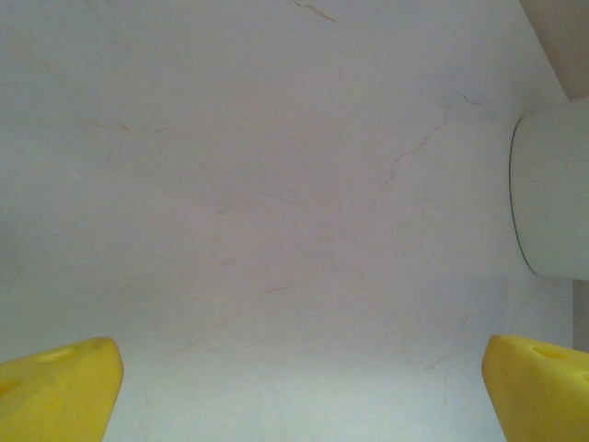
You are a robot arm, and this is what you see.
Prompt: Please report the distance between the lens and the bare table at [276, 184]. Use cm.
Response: ~19 cm

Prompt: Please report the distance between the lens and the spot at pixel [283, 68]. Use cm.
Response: ~19 cm

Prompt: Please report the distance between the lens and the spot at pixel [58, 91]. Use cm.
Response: ~12 cm

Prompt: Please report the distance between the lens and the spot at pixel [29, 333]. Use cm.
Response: ~11 cm

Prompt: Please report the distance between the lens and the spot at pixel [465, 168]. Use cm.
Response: ~34 cm

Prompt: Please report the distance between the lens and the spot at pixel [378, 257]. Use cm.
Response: ~24 cm

